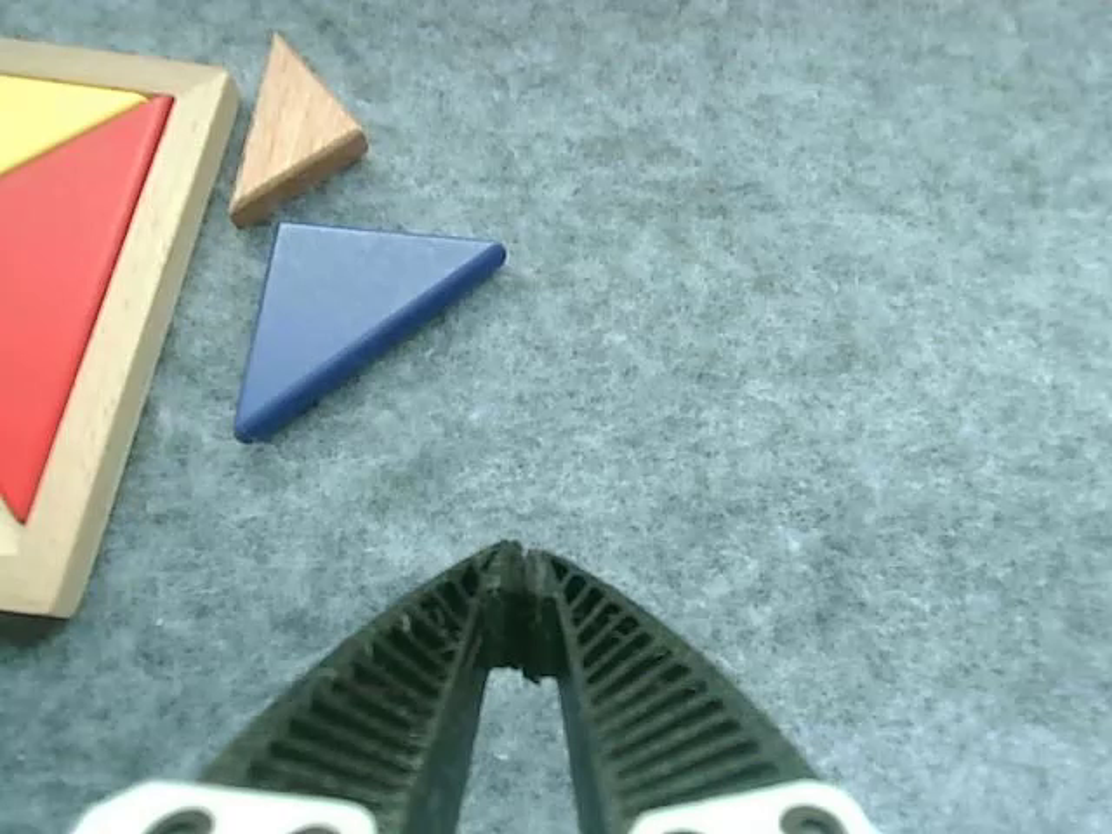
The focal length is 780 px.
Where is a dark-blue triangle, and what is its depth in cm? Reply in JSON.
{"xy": [350, 291], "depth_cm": 15.8}
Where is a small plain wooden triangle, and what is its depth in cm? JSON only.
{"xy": [303, 138], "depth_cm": 17.0}
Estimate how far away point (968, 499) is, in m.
0.159
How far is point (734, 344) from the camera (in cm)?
16.8
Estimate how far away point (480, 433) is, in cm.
15.9
